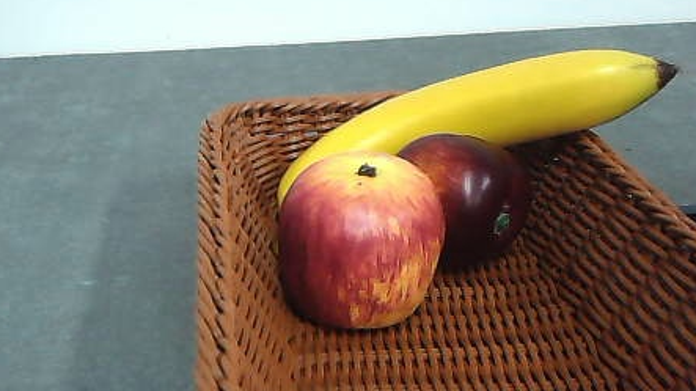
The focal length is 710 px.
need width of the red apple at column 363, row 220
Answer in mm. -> 67 mm
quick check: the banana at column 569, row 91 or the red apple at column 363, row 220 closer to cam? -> the red apple
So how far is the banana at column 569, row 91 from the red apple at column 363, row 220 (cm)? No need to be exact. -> 14 cm
